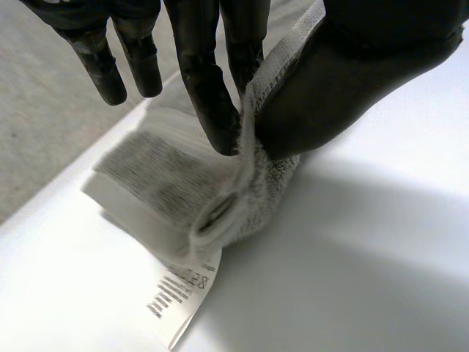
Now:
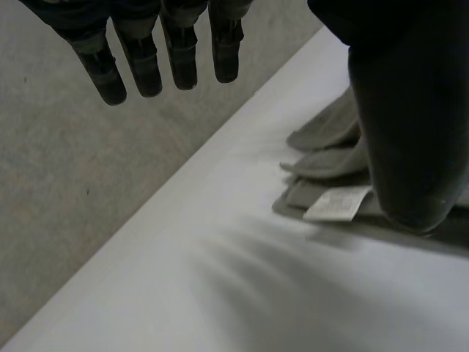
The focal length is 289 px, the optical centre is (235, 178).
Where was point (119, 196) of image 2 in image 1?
[53, 142]
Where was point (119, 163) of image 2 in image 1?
[53, 106]
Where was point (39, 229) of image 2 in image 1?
out of view
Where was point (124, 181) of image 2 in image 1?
[58, 127]
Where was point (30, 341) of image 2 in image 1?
out of view
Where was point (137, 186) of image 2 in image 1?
[74, 133]
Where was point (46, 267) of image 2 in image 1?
out of view
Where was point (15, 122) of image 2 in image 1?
out of view
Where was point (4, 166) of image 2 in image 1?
out of view
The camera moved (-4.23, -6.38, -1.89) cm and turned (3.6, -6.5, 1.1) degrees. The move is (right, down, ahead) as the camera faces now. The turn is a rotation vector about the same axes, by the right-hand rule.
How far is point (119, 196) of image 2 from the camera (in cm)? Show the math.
In image 1: (53, 142)
Lens distortion: small
Without the rotation = (53, 142) rotated by (-3.6, 6.5, -1.1) degrees = (96, 165)
Parallax in y = 165 - 196 = -31 px
Pixels from centre = 165 - 178 = -13 px
Depth = (focal length * move down - pixels from centre * move ahead) / parallax = (289 * (-6.38) - (-13) * (-1.89)) / (-31) = (-1843.82 - 24.57) / (-31) = -1868.39 / (-31) = 60.3 cm
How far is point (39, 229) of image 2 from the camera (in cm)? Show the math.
In image 1: out of view, so can't triangulate
Depth by eye ~ 54.1 cm
